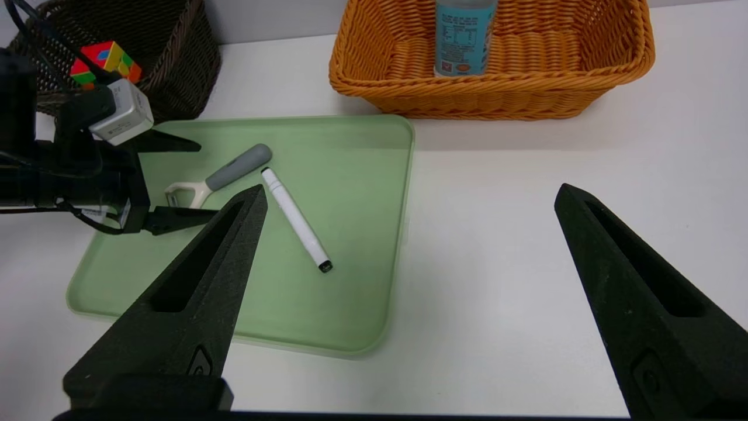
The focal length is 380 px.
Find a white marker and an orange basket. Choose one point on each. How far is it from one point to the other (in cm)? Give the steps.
White marker: pixel (284, 199), depth ≈ 41.7 cm
Orange basket: pixel (572, 45), depth ≈ 43.7 cm
Difference across the image ≈ 37.5 cm
Depth difference = 43.7 − 41.7 = 2.0 cm
Distance = √(difference across the image² + depth difference²) = √(37.5² + 2.0²) = 37.6 cm
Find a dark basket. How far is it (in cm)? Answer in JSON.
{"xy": [159, 28], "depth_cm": 56.9}
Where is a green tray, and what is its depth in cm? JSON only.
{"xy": [341, 155], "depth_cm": 44.8}
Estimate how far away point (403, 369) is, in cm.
32.6
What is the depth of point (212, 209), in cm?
40.9
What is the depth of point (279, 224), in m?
0.422
